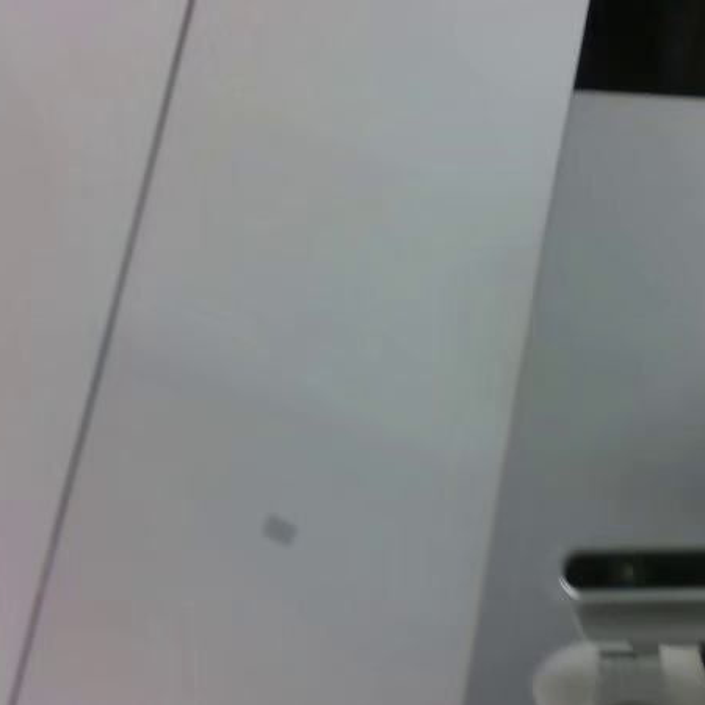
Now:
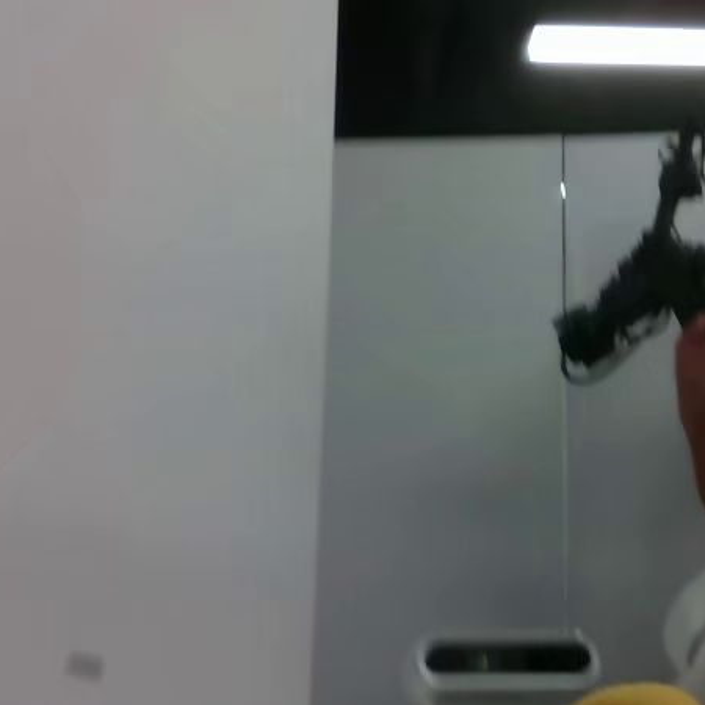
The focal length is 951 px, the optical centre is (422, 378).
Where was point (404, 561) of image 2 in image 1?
[587, 520]
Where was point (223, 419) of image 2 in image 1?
[430, 325]
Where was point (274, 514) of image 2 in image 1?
[467, 423]
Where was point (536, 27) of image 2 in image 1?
out of view
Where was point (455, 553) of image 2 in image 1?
[640, 520]
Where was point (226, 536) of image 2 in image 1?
[419, 436]
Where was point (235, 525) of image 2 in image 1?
[429, 427]
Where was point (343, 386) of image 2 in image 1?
[548, 339]
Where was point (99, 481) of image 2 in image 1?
[312, 365]
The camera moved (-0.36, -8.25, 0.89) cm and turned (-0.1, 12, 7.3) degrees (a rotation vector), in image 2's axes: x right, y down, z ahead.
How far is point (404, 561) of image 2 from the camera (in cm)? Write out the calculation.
Same point in image 1: (587, 520)
Lens distortion: small
Without the rotation = (587, 520) rotated by (0.1, -12, -7.3) degrees = (403, 507)
Parallax in y = 507 − 561 = -54 px
Pixels from centre = 507 − 378 = 129 px
Depth = (focal length × move down − pixels from centre × move ahead) ÷ parallax = (951 × (-8.25) − 129 × 0.89) ÷ (-54) = (-7845.75 − 114.81) ÷ (-54) = -7960.56 ÷ (-54) = 147.4 cm
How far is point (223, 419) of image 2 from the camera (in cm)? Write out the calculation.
Same point in image 1: (430, 325)
Lens distortion: small
Without the rotation = (430, 325) rotated by (0.1, -12, -7.3) degrees = (222, 334)
Parallax in y = 334 − 419 = -85 px
Pixels from centre = 334 − 378 = -44 px
Depth = (focal length × move down − pixels from centre × move ahead) ÷ parallax = (951 × (-8.25) − (-44) × 0.89) ÷ (-85) = (-7845.75 − (-39.16)) ÷ (-85) = -7806.59 ÷ (-85) = 91.8 cm
